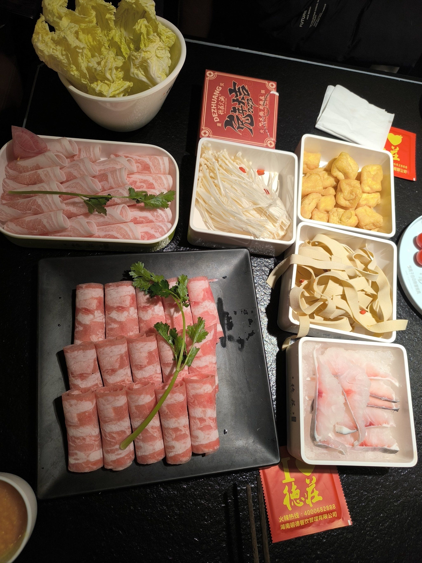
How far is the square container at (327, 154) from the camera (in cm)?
55.5
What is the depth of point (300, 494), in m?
0.450
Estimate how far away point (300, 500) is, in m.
0.450
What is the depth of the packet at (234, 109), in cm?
57.6
